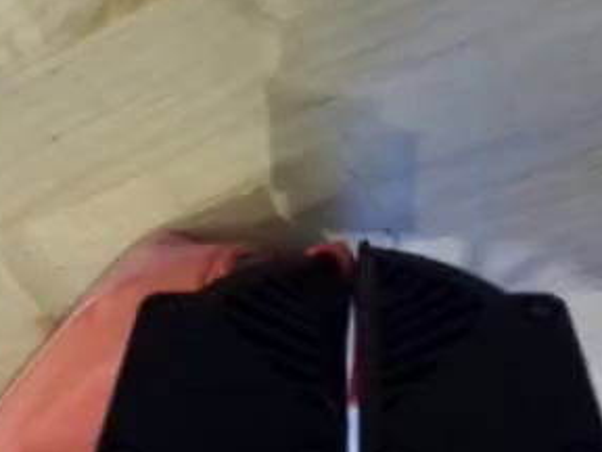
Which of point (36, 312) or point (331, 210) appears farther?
point (36, 312)

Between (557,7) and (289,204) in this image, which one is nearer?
(557,7)

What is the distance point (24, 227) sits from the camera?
0.865ft

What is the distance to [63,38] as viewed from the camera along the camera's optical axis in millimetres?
223

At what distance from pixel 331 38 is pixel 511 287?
101 millimetres

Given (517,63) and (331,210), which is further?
(331,210)

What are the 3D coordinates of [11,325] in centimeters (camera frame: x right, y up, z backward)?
(-10.6, -3.6, -29.1)

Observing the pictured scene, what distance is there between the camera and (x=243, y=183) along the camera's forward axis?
0.790 feet

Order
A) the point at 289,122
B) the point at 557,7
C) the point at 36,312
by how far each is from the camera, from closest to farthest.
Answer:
the point at 557,7, the point at 289,122, the point at 36,312

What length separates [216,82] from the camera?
22.3 centimetres

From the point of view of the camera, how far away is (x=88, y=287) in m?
0.272

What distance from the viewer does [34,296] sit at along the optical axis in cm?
28.0

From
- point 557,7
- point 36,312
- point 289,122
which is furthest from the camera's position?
point 36,312

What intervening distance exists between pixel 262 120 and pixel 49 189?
7.7 centimetres

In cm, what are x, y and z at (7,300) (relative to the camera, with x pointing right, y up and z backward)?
(-10.5, -2.6, -28.4)

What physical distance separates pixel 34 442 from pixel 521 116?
0.569 feet

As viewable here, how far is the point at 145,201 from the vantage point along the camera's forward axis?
0.822 feet

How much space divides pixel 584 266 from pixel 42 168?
17.5 centimetres

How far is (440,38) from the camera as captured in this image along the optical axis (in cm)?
20.5

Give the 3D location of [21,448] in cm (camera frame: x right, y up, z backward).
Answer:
(-8.4, -6.7, -24.0)

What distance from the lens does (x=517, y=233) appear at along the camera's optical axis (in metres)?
0.235

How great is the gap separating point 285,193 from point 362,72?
0.048 m

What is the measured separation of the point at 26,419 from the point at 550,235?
17.1cm
